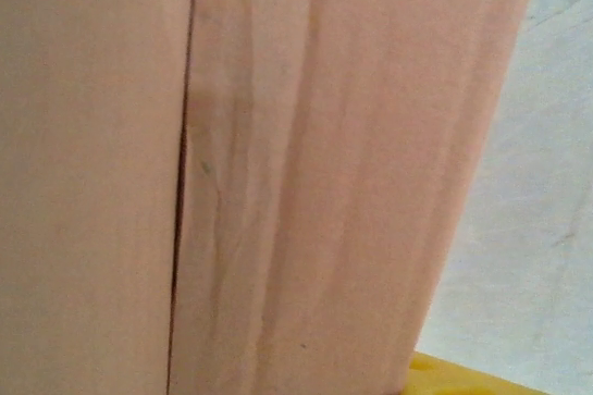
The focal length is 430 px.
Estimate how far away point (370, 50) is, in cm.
5.4
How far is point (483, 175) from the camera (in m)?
0.176
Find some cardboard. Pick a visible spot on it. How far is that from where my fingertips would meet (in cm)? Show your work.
Where the fingertips would meet: pixel (271, 368), depth ≈ 9.3 cm
Cardboard: pixel (347, 66), depth ≈ 5.4 cm
Ahead = object depth - fingertip depth = 5.4 - 9.3 = -3.9 cm
Right of the fingertips ≈ 0.9 cm
Down from the fingertips ≈ -5.3 cm
Distance = sqrt(ahead^2 + right^2 + down^2) = sqrt((-3.9)^2 + 0.9^2 + (-5.3)^2) = 6.6 cm
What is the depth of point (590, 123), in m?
0.151
